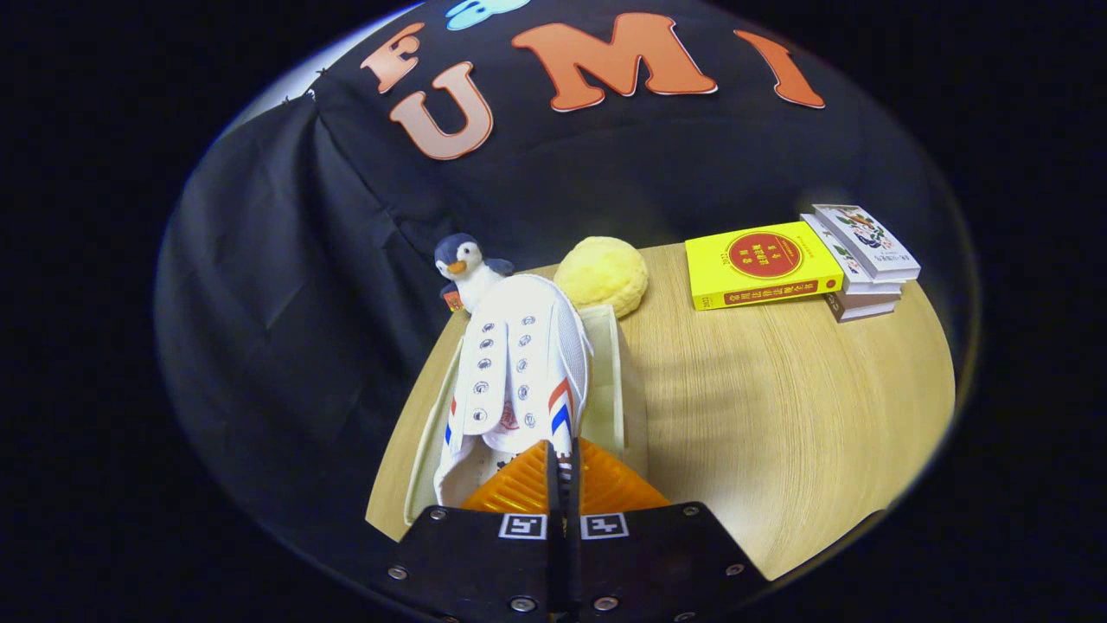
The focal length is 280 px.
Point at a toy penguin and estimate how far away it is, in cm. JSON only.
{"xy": [467, 268], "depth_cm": 50.4}
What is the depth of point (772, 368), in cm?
29.9
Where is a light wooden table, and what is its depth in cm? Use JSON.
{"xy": [778, 407], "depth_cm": 25.9}
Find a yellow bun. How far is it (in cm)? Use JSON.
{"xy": [603, 273], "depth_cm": 40.6}
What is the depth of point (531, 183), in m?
0.60
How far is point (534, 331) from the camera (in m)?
0.17
